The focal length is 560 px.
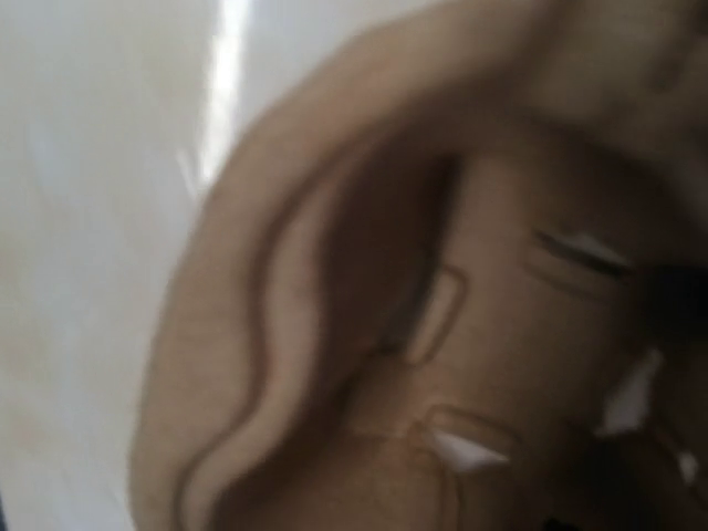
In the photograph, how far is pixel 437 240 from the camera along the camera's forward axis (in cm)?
9.5

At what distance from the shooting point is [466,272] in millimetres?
96

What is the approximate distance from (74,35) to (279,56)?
38 millimetres

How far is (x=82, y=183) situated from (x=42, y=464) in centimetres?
7.7

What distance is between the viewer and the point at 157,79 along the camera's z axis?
91mm

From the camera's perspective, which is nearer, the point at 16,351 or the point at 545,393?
the point at 545,393

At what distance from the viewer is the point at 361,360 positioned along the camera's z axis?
9.8cm

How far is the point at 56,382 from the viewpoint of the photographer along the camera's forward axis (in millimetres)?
118

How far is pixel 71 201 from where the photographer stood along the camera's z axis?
0.333ft

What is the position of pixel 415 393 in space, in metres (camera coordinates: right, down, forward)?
(0.012, 0.022, 0.098)

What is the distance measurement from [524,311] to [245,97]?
0.193 feet

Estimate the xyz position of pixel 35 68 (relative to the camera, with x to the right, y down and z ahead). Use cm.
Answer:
(-5.8, -3.6, 9.3)

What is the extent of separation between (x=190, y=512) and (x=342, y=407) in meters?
0.031

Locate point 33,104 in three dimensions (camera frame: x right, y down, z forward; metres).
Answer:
(-0.059, -0.030, 0.095)

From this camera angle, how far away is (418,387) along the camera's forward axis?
0.098 meters

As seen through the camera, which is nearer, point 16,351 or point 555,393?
point 555,393

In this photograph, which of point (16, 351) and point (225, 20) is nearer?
point (225, 20)

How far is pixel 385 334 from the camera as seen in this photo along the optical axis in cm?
10.0

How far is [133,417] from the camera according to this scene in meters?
0.118

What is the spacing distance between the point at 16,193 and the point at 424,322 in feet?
0.274
